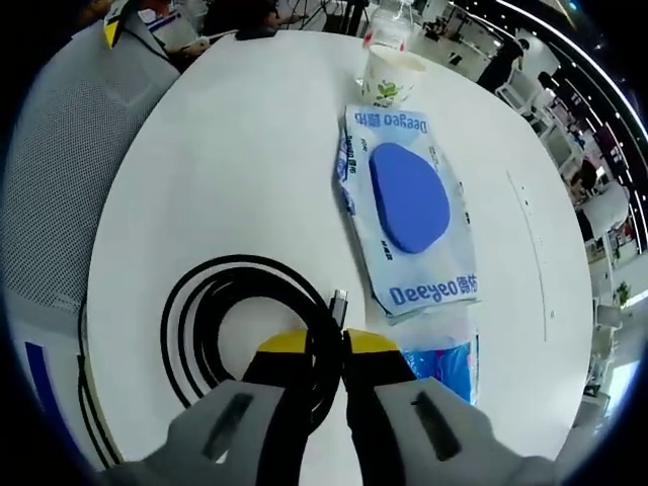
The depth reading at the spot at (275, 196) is 17 cm.
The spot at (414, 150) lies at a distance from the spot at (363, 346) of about 20 cm.
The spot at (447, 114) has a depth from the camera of 28 cm.
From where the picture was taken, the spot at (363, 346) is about 9 cm away.
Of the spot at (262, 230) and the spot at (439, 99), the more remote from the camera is the spot at (439, 99).
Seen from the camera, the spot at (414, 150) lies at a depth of 20 cm.
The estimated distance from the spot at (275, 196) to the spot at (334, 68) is 27 cm.
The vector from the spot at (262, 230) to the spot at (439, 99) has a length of 40 cm.
